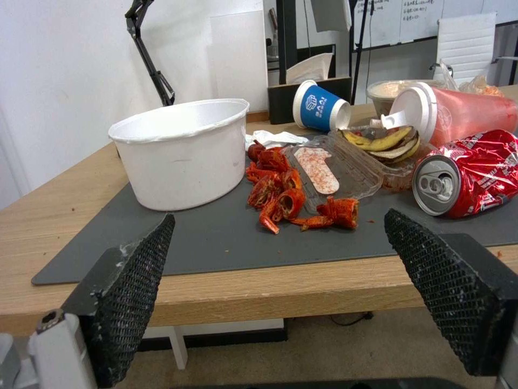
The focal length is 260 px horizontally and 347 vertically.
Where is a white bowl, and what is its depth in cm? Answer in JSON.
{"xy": [184, 152], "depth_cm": 33.2}
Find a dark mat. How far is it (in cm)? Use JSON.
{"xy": [226, 243], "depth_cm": 30.0}
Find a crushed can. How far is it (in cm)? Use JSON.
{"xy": [469, 178], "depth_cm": 26.8}
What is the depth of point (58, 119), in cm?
84.6
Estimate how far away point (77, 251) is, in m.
0.324
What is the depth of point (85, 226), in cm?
37.1
